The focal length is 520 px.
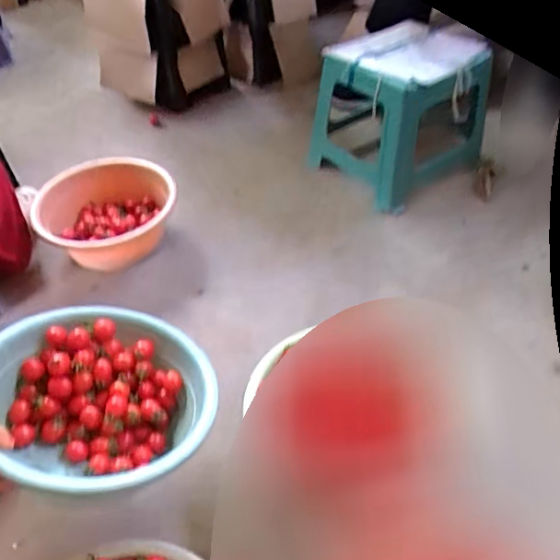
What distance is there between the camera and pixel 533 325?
0.845 meters

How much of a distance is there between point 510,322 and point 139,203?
0.719 metres

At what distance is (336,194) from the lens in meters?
1.121

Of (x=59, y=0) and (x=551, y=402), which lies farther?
(x=59, y=0)

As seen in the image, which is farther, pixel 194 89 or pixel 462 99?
pixel 194 89

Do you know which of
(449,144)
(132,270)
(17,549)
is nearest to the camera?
(17,549)

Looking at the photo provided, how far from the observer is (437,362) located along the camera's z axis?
70.0 cm

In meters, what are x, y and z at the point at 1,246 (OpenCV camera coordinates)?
(-0.480, -0.058, 0.889)

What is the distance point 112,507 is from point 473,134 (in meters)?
0.994

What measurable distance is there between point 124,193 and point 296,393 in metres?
0.582

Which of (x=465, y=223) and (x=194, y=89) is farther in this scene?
(x=194, y=89)

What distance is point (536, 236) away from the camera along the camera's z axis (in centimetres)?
95.0

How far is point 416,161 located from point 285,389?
613mm

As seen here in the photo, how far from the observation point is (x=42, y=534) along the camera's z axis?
0.649 m

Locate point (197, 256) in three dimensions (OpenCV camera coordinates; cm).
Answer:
(-16.6, -4.7, 103.8)

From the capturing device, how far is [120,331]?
66.1 cm

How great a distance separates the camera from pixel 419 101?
38.23 inches

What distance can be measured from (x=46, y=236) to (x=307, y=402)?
0.544m

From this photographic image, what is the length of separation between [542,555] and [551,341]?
1.281ft

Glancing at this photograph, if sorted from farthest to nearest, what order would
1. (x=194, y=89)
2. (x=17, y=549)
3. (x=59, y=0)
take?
(x=59, y=0)
(x=194, y=89)
(x=17, y=549)

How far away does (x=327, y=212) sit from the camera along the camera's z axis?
1.139 metres

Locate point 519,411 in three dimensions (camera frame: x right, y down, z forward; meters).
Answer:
(0.326, 0.179, 0.705)

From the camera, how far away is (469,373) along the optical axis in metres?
0.719
